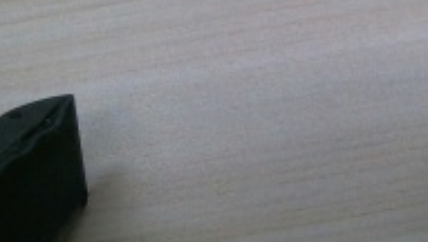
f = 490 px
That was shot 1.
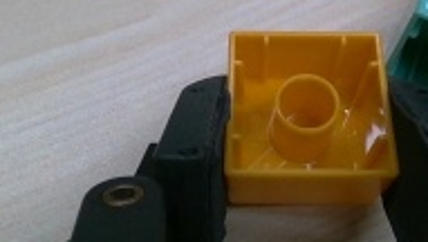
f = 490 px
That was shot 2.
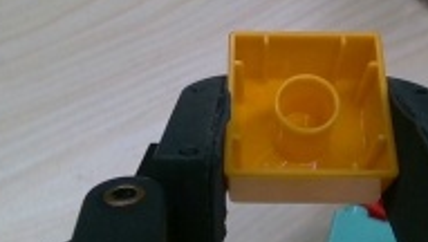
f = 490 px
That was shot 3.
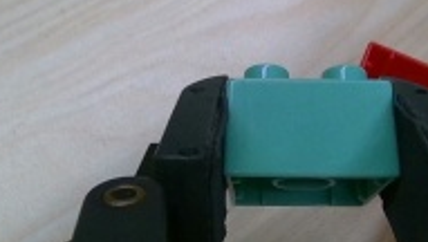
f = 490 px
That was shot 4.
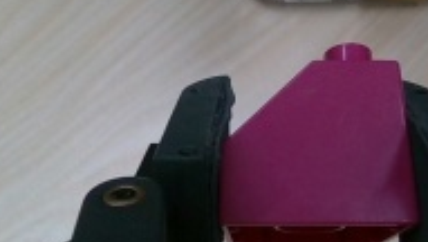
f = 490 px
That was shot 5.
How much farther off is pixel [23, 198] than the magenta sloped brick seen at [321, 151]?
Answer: Approximately 5.1 inches.
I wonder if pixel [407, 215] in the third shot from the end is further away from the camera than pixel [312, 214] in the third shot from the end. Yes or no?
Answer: no
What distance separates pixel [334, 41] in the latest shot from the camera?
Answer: Roughly 8.9 inches.
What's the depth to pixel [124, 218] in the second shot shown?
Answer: Pixel [124, 218] in the second shot shown sits about 2.7 inches away.
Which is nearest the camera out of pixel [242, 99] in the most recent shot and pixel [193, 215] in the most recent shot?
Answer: Pixel [193, 215] in the most recent shot, by the look of it.
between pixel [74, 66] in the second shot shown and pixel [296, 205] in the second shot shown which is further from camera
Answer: That's pixel [74, 66] in the second shot shown.
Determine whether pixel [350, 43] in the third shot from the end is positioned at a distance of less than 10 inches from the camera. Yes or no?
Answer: yes
